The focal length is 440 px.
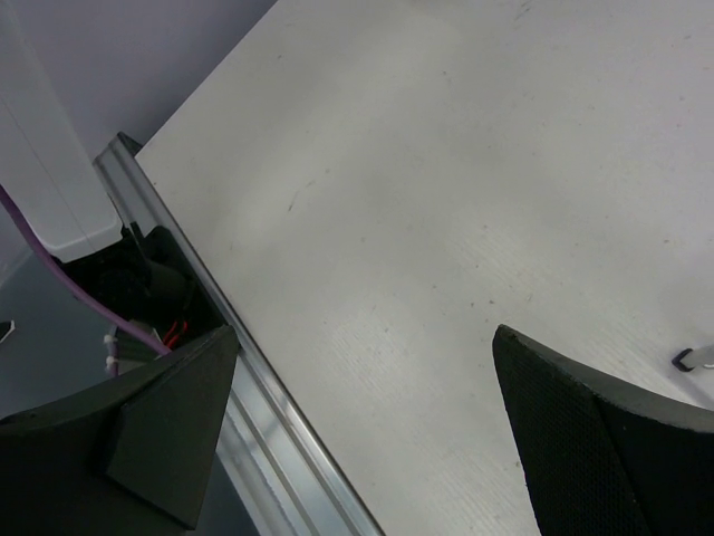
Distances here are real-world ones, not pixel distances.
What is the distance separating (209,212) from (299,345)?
8.27 inches

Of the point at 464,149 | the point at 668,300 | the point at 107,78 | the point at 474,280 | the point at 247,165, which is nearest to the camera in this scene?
the point at 668,300

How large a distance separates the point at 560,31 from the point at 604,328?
27.7 centimetres

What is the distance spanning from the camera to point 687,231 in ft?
1.044

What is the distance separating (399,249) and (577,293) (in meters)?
0.153

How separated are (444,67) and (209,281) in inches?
13.18

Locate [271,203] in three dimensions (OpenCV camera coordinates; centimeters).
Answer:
(-10.4, -7.8, 48.2)

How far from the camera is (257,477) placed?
1.300ft

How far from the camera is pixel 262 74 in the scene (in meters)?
0.548

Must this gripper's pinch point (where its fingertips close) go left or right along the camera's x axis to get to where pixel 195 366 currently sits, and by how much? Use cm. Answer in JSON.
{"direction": "left", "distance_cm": 4.2}

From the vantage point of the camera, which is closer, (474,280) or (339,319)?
(474,280)

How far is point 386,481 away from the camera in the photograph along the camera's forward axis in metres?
0.352

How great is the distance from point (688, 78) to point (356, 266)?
31.5cm

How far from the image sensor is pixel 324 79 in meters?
0.503

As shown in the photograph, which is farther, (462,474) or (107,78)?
(107,78)

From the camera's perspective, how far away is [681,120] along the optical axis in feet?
1.119

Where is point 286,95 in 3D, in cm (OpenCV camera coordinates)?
(-9.5, -21.4, 52.1)

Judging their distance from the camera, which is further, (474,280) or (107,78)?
(107,78)

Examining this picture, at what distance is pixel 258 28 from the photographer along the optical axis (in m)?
0.578

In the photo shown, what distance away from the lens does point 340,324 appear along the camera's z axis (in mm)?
408

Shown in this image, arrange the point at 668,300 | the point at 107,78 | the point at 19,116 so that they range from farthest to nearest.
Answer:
the point at 107,78 → the point at 668,300 → the point at 19,116

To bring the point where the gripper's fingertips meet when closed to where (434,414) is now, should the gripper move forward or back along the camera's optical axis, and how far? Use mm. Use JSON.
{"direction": "forward", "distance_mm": 203}

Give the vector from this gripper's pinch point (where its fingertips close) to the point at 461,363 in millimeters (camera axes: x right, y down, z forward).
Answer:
(79, 54, 206)

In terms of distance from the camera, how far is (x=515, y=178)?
381 millimetres

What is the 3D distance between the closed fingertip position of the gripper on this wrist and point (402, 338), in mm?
236

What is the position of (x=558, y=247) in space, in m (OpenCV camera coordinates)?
(0.154, -0.022, 0.351)

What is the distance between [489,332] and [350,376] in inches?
4.98
